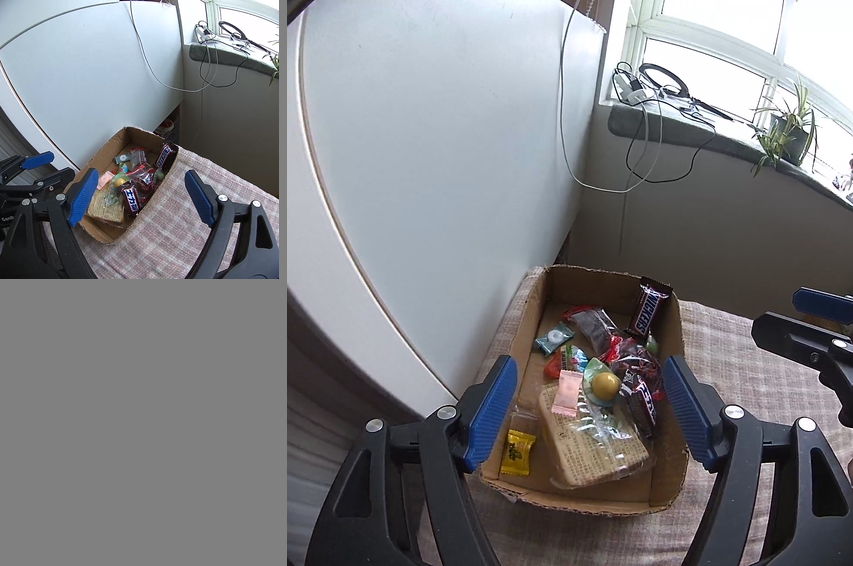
If I'm looking through this camera, how far away is the yellow ball sweet at pixel column 605, row 385 in cm? Return JSON.
Answer: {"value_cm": 23.4}
The small yellow candy at pixel column 518, row 451 is how far from the camera in cm? Return JSON.
Answer: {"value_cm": 21.7}
Estimate the distance between the camera and the potted plant at pixel column 787, row 126. Report lengths in cm. Return JSON.
Answer: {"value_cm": 40.9}
